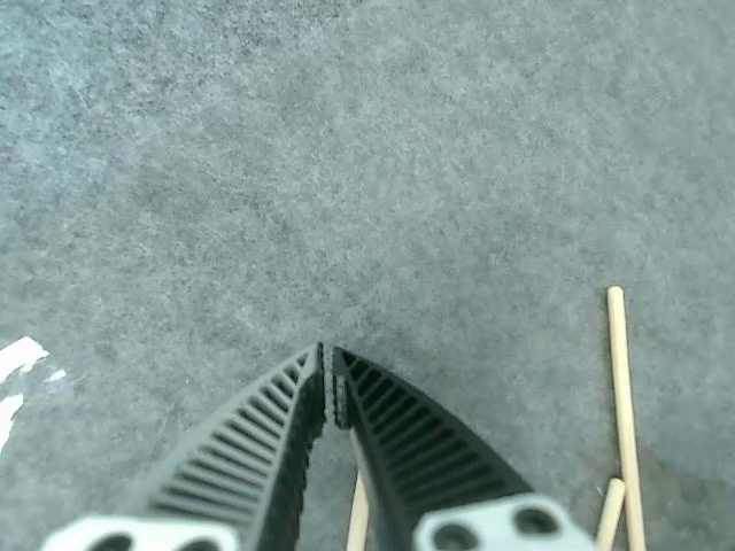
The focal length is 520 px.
### What distance is there between the stick at column 620, row 392 and the point at column 458, row 374?
Options: 2.7 in | 0.9 in | 1.6 in | 0.5 in
2.7 in

### Given the point at column 523, row 105 and the point at column 223, row 349, return the one closer to the camera.
Options: the point at column 523, row 105 | the point at column 223, row 349
the point at column 223, row 349

### Tell me how far into the scene the stick at column 620, row 392 sits, measured from the camera.
Options: 13.4 in | 8.1 in | 4.9 in
8.1 in

### Tell me the distance from the viewpoint to the point at column 206, row 445.
Options: 2.6 in | 3.7 in
3.7 in

### Give me the depth of the point at column 458, row 374.
Options: 7.4 in | 15.5 in | 10.7 in
7.4 in

### The point at column 224, row 448 — depth?
Options: 3.7 in | 2.3 in | 1.4 in
3.7 in

### Estimate the camera's range to the point at column 708, row 48.
Options: 9.3 in | 5.7 in
9.3 in

